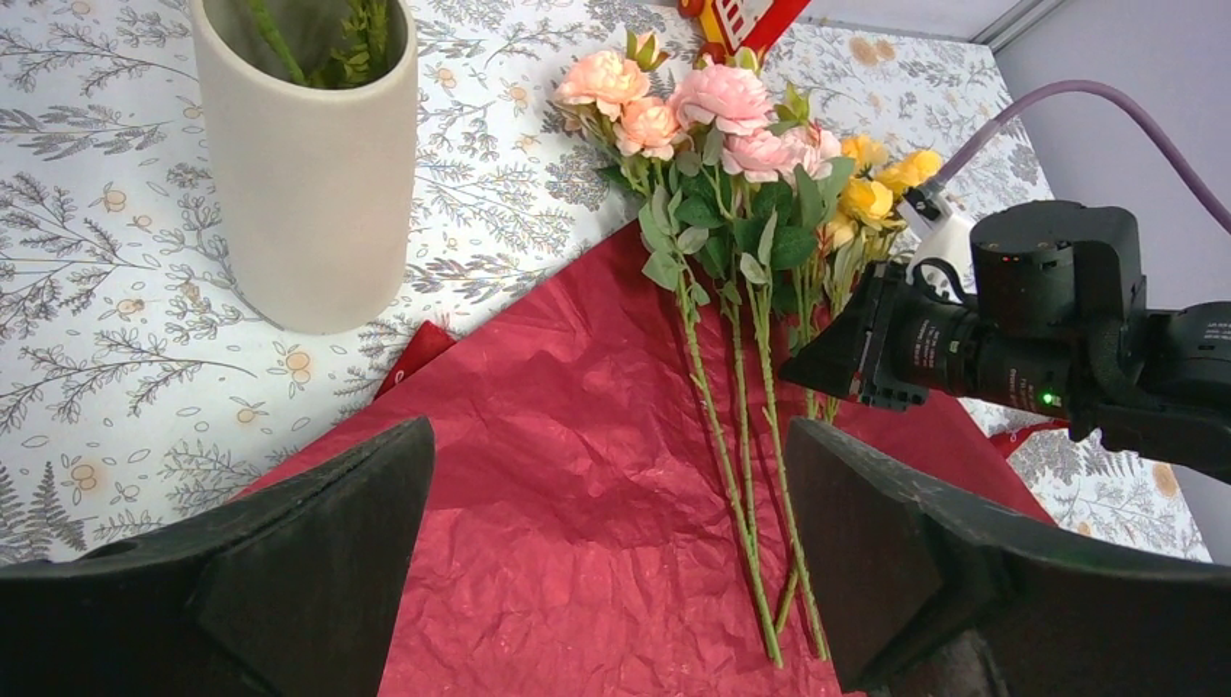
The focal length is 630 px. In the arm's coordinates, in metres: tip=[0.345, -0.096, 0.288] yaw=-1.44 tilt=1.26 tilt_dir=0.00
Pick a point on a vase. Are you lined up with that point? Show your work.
Vase: at (309, 145)
Going straight down, the gripper lands at: (444, 525)
Gap right in the image ~ -0.087 m
Gap up in the image ~ 0.115 m
Image right, in the arm's axes = (cos(yaw), sin(yaw)) = (cos(-1.44), sin(-1.44)) = (0.130, -0.991)
Image up, in the arm's axes = (-sin(yaw), cos(yaw)) = (0.991, 0.130)
Move = gap right * image right + gap up * image up = -0.087 * (0.130, -0.991) + 0.115 * (0.991, 0.130) = (0.103, 0.101) m
New position = tip + move = (0.345, -0.096) + (0.103, 0.101) = (0.448, 0.005) m
Distance to move = sqrt(0.103**2 + 0.101**2) = 0.144 m
Lined up (within 0.02 m)? 0.144 >= 0.02, so no
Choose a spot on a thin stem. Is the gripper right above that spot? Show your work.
Thin stem: at (267, 28)
Going straight down, the gripper lands at: (444, 525)
Gap right in the image ~ -0.108 m
Gap up in the image ~ 0.158 m
Image right, in the arm's axes = (cos(yaw), sin(yaw)) = (cos(-1.44), sin(-1.44)) = (0.130, -0.991)
Image up, in the arm's axes = (-sin(yaw), cos(yaw)) = (0.991, 0.130)
Move = gap right * image right + gap up * image up = -0.108 * (0.130, -0.991) + 0.158 * (0.991, 0.130) = (0.143, 0.128) m
New position = tip + move = (0.345, -0.096) + (0.143, 0.128) = (0.488, 0.032) m
Distance to move = sqrt(0.143**2 + 0.128**2) = 0.192 m
Lined up (within 0.02 m)? 0.192 >= 0.02, so no
